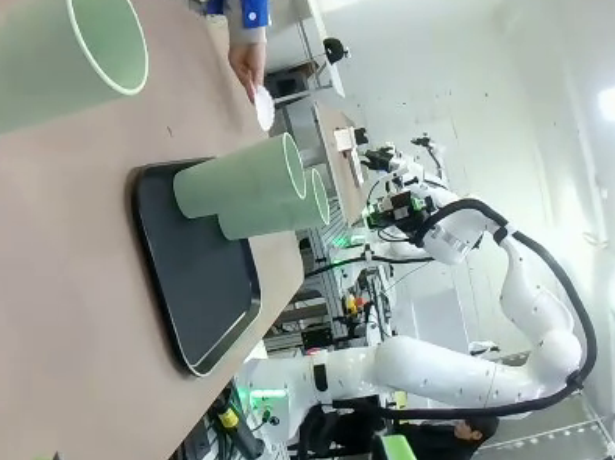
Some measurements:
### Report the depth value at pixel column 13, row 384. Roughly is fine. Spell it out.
three hundred sixty-two millimetres

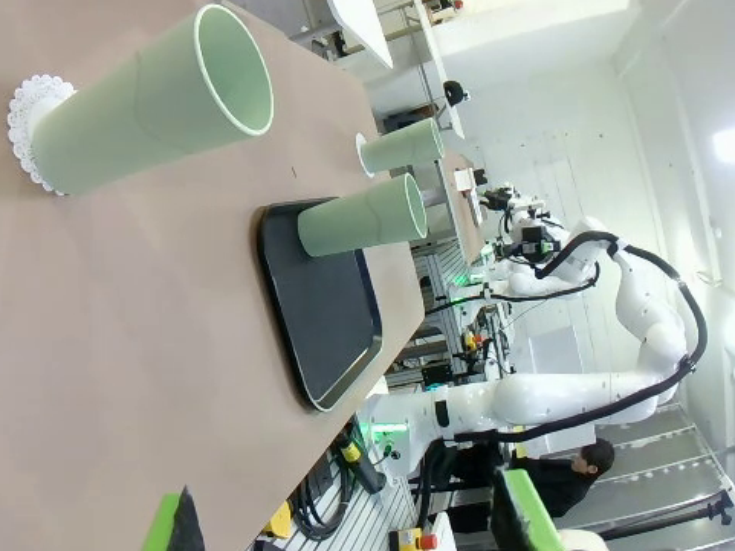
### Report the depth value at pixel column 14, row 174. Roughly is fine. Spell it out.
three hundred fourteen millimetres

